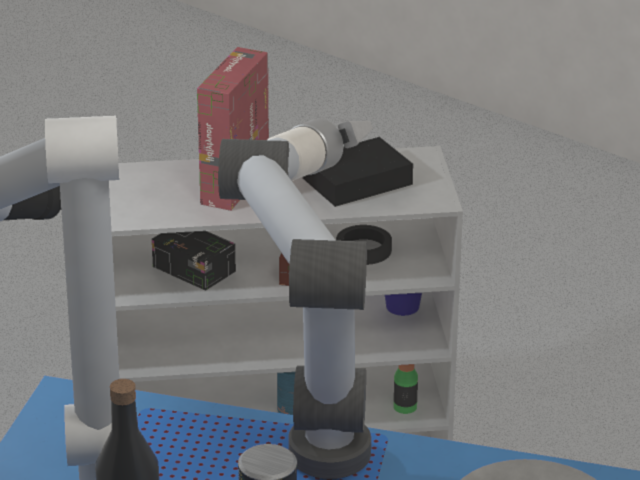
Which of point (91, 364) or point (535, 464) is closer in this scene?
point (91, 364)

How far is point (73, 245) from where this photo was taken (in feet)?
8.21

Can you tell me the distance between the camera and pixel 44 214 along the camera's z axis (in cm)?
272.4

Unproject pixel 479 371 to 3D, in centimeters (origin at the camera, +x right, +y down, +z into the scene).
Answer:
(34.8, 28.7, 465.2)

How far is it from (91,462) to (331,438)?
0.35m

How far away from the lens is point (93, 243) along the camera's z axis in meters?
2.50

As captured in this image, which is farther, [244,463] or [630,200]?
[630,200]

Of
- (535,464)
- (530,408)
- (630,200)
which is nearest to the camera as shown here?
(535,464)

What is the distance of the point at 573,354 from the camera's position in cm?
471.0

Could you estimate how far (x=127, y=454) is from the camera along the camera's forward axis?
2511 mm

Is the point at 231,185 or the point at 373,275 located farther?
the point at 373,275

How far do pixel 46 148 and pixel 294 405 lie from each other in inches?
21.77

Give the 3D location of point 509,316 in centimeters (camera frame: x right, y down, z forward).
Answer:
(43.1, 17.4, 484.0)

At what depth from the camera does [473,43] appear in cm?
564.3

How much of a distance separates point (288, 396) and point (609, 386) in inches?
37.83

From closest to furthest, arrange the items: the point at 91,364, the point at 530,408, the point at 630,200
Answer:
the point at 91,364
the point at 530,408
the point at 630,200

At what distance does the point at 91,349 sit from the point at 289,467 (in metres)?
0.30

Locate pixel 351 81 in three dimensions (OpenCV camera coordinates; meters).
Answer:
(0.086, -0.435, 5.847)

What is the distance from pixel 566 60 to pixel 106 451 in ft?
10.37

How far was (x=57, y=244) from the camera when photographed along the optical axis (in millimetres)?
5103

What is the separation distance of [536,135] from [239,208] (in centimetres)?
200.9

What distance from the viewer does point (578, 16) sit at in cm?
538.8

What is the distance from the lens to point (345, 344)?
2.71m
